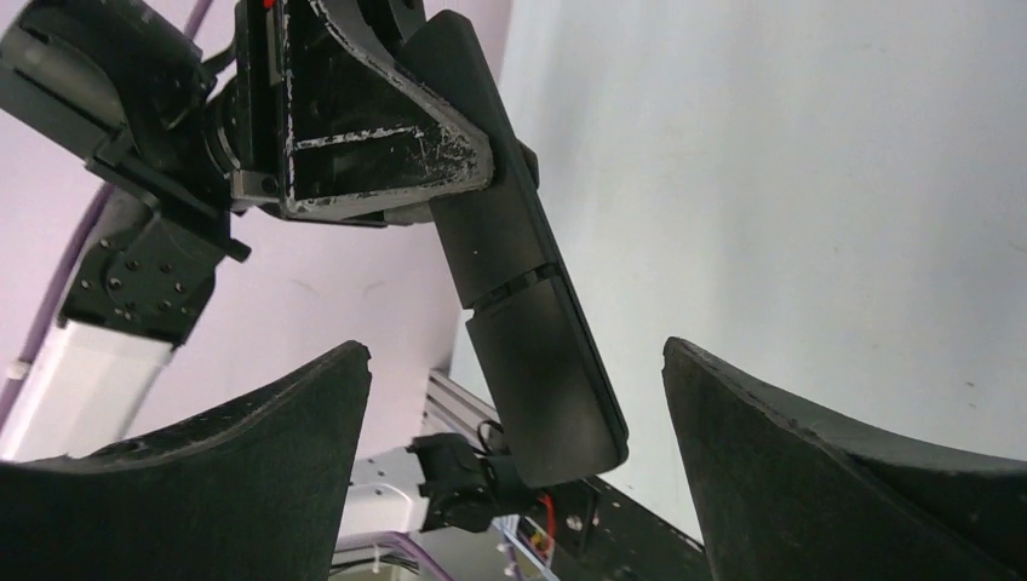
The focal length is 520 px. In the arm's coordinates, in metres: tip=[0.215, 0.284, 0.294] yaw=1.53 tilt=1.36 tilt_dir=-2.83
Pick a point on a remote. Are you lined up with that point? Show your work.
Remote: at (514, 272)
Spot straight below the gripper: (529, 353)
Gap right in the image ≈ 0.000 m
Gap up in the image ≈ 0.024 m
Image right, in the arm's axes = (cos(yaw), sin(yaw)) = (cos(1.53), sin(1.53)) = (0.041, 0.999)
Image up, in the arm's axes = (-sin(yaw), cos(yaw)) = (-0.999, 0.041)
Move = gap right · image right + gap up · image up = 0.000 · (0.041, 0.999) + 0.024 · (-0.999, 0.041) = (-0.024, 0.001) m
Goal = tip + move = (0.215, 0.284) + (-0.024, 0.001) = (0.191, 0.285) m
Length of the move = √((-0.024)² + 0.001²) = 0.024 m
Lined up (within 0.02 m)? 0.024 ≥ 0.02, so no
